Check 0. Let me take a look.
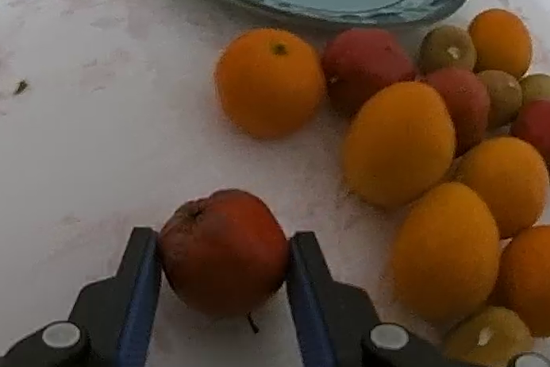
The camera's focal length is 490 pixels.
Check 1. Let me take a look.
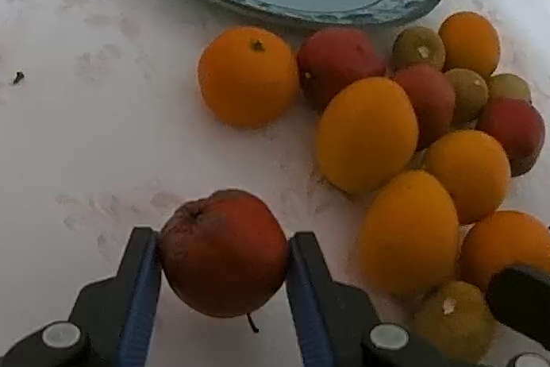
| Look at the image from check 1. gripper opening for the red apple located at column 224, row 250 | 2.9 centimeters |
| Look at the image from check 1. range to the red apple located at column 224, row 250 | 10.5 centimeters |
